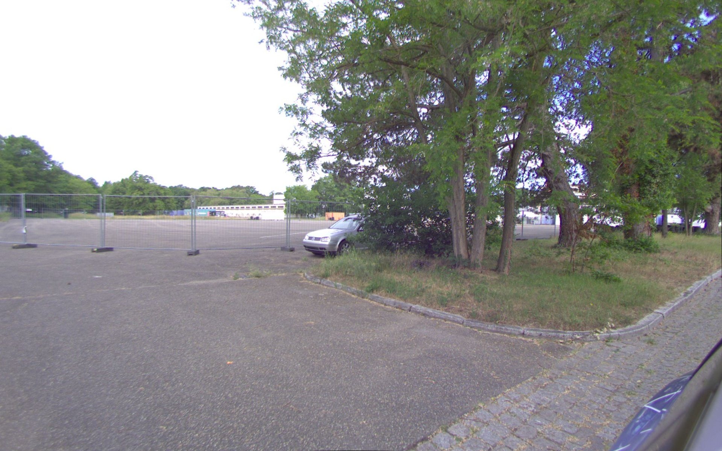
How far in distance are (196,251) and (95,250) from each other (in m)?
3.64

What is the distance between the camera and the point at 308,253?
13.8m

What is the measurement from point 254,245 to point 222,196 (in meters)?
3.62

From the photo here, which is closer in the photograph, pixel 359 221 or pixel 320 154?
pixel 320 154

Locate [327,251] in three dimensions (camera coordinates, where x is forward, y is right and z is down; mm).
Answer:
(12241, -943, 948)

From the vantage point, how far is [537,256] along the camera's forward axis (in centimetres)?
1193

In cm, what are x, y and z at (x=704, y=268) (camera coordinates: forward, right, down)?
(1097, 1024, 133)

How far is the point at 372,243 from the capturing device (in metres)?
10.3

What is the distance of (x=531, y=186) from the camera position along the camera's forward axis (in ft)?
66.6

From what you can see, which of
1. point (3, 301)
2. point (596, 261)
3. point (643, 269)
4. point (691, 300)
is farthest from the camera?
point (643, 269)

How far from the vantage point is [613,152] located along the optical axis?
18.1 feet

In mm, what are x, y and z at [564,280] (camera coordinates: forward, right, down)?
(7623, 4246, 1168)

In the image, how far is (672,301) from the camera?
6.88 m

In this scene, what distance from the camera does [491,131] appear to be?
411cm

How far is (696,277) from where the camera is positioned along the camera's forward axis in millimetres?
9251

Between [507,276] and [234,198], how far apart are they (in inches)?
385

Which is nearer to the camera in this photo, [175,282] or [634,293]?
[634,293]

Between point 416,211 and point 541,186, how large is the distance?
557 inches

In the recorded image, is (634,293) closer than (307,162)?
Yes

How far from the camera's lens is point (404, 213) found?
980 centimetres

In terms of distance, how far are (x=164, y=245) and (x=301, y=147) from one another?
30.4 feet

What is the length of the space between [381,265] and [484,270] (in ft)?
7.70

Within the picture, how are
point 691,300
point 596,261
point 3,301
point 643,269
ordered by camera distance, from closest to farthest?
point 3,301, point 691,300, point 596,261, point 643,269
